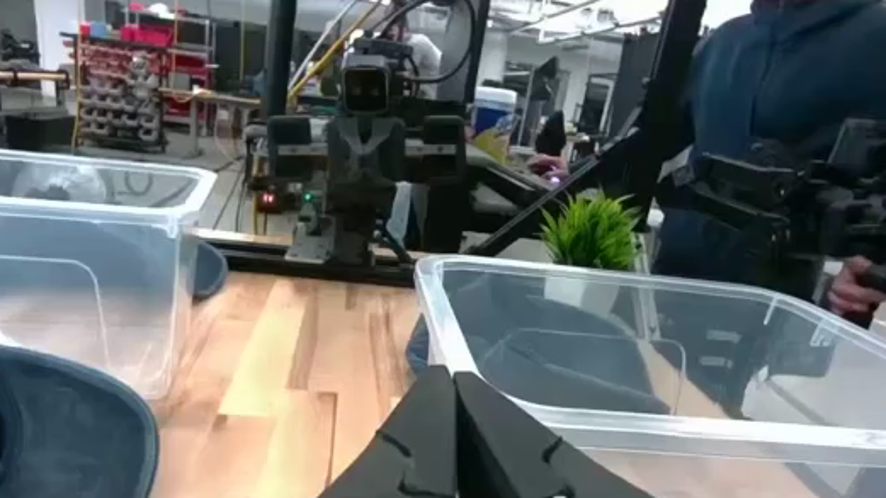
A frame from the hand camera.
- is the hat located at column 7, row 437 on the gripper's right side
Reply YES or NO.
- NO
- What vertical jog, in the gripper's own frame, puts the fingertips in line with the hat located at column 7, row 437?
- down 12.6 cm
